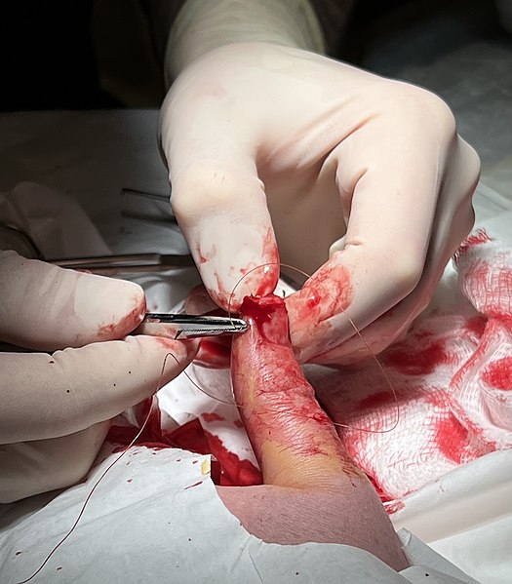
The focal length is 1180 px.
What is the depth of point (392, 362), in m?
0.399
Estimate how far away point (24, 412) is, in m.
0.321
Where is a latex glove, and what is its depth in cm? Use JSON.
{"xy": [316, 186], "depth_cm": 39.3}
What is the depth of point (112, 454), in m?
0.350
